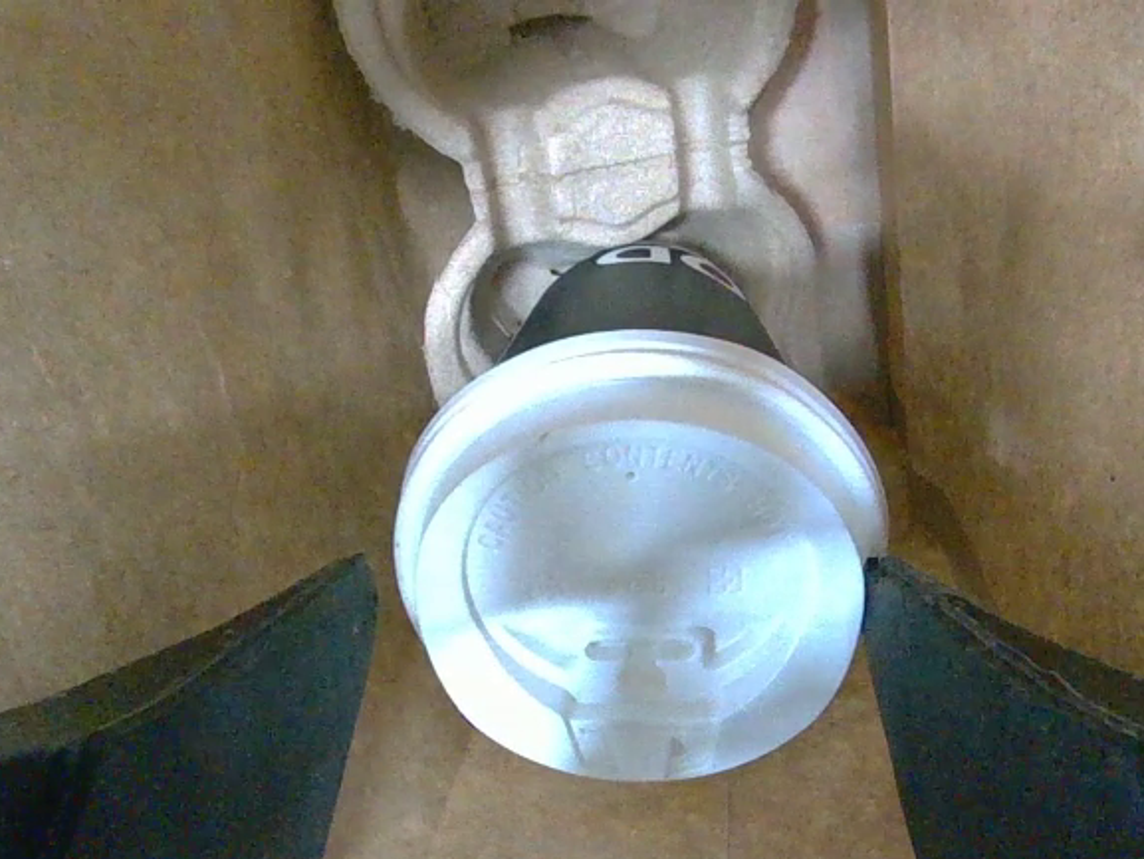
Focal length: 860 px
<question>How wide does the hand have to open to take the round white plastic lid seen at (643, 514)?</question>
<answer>Roughly 7.7 cm.</answer>
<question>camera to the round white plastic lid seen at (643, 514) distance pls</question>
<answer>Roughly 13.4 cm from the viewpoint.</answer>
